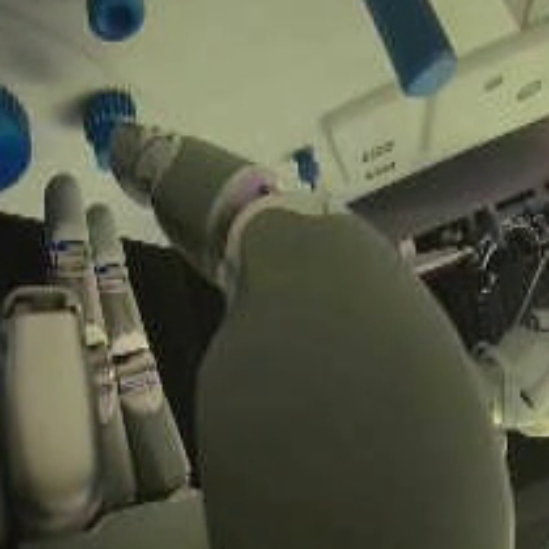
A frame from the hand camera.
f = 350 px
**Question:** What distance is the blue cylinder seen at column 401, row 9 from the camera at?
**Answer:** It's roughly 8.4 cm from the lens.

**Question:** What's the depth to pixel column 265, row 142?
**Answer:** I'd estimate 19.8 cm.

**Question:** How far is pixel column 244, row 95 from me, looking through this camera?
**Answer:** The camera is 14.5 cm from pixel column 244, row 95.

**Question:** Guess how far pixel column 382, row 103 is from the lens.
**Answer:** Close to 18.5 cm.

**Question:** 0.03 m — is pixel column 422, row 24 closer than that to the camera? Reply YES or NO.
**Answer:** NO

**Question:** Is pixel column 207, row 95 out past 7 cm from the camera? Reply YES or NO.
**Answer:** YES

